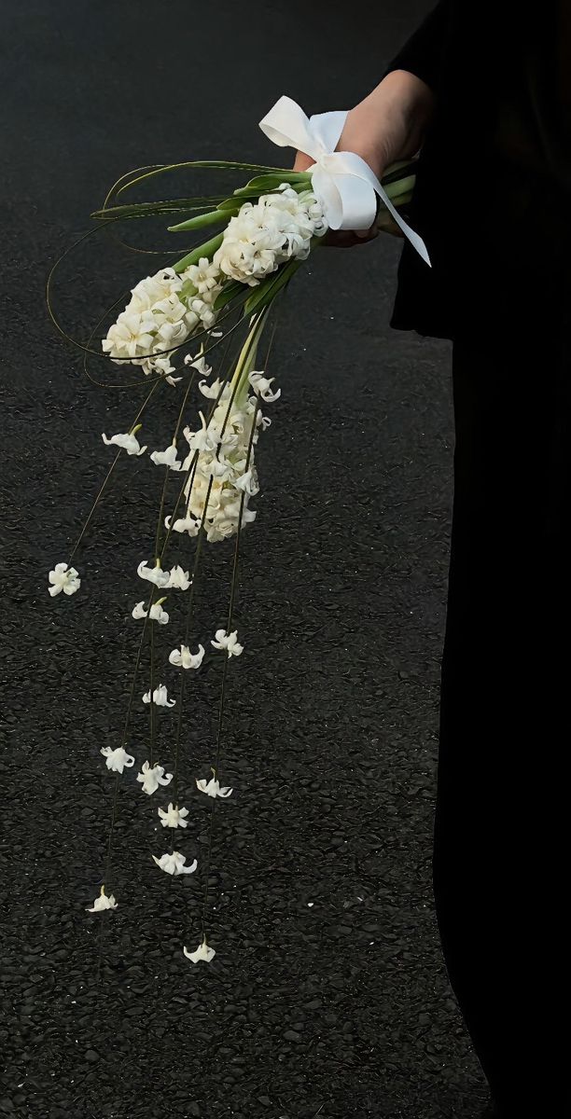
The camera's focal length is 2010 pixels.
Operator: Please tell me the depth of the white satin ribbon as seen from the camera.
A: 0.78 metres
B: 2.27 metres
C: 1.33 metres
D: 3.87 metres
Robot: C
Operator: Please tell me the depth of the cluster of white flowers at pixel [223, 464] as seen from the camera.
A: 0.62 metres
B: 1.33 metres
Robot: B
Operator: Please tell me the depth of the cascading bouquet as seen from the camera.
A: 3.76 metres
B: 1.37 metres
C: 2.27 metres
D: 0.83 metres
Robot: B
